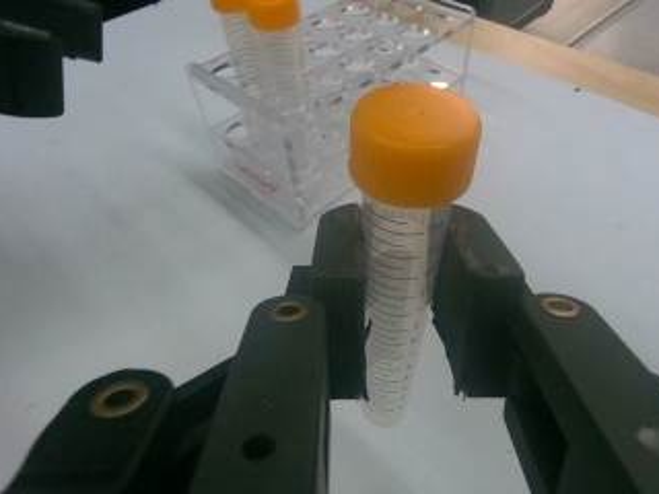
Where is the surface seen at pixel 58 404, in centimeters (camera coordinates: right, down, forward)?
(-11.8, 6.9, 20.4)

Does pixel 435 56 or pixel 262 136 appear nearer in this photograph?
pixel 262 136

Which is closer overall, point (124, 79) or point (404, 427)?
point (404, 427)

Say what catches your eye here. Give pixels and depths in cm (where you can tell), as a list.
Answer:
- clear plastic rack (342, 114)
- orange cap (410, 145): 6.0 cm

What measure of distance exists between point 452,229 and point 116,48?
431 mm

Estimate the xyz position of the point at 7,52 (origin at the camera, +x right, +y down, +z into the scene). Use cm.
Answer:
(-8.6, -5.2, 12.7)

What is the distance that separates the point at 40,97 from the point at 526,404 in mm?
148

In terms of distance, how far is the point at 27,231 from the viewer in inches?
10.78

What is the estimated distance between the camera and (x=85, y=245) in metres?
0.26

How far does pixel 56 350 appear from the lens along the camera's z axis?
0.727 feet

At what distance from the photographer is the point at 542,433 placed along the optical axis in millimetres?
64

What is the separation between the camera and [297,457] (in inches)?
1.80

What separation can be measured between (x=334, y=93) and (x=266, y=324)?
0.18 metres

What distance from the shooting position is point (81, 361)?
0.711 ft

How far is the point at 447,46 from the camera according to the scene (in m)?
0.39

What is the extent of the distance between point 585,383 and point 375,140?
1.62 inches

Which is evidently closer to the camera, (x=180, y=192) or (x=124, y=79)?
(x=180, y=192)

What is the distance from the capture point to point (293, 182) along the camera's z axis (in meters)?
0.23
